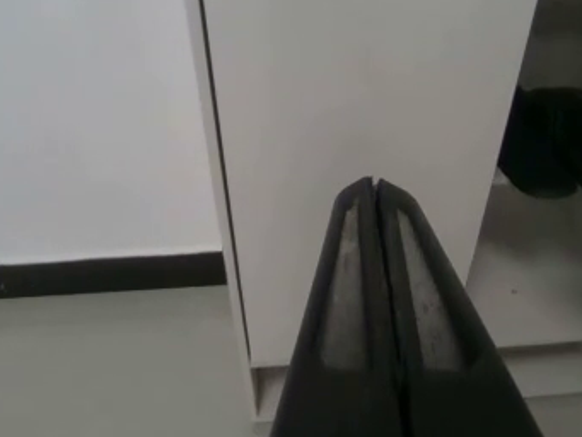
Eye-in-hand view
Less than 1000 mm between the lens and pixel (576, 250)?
yes
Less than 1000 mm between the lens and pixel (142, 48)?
yes
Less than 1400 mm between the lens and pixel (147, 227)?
yes
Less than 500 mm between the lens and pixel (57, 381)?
no
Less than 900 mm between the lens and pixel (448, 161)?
yes
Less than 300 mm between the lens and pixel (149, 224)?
no
